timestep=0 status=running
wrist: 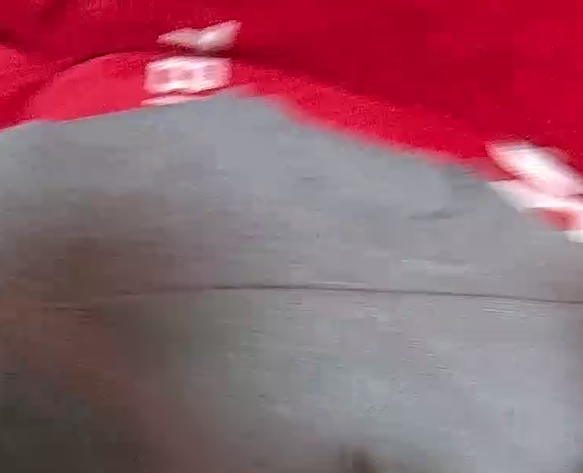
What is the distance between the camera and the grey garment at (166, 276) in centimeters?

about 13.9 centimetres

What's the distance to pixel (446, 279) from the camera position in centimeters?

about 17.6 centimetres

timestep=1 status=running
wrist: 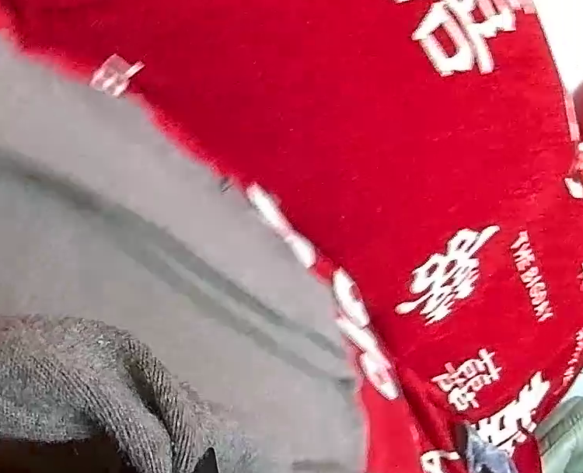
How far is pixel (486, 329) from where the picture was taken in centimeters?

about 89.5 centimetres

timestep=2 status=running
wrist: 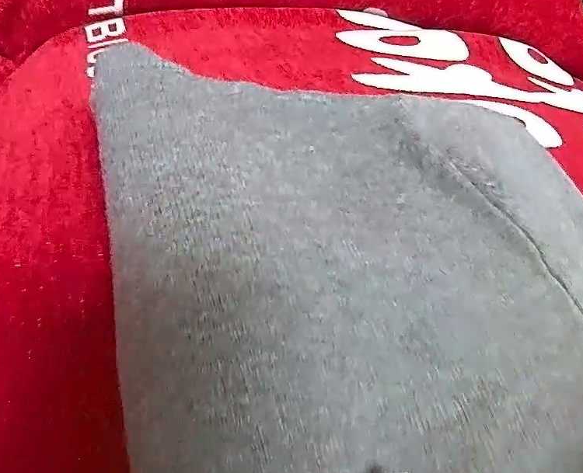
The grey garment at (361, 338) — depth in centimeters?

about 12.9 centimetres

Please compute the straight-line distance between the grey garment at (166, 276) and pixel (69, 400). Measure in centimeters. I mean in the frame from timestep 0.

about 4.7 centimetres

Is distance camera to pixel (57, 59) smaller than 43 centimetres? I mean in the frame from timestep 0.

yep

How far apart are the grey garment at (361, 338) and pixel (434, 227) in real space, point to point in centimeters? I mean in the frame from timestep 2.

about 5.9 centimetres

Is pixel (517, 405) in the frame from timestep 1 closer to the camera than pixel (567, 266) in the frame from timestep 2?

nope

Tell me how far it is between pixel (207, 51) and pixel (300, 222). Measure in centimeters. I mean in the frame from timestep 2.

about 24.1 centimetres

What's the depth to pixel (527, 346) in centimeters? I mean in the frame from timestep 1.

about 99.4 centimetres

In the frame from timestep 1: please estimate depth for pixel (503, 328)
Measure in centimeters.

about 91.3 centimetres

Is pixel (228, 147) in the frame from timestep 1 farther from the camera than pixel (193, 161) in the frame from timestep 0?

yep

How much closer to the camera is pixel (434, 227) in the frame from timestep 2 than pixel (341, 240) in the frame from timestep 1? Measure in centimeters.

46.9 centimetres

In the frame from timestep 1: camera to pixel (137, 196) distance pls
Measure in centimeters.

about 31.3 centimetres

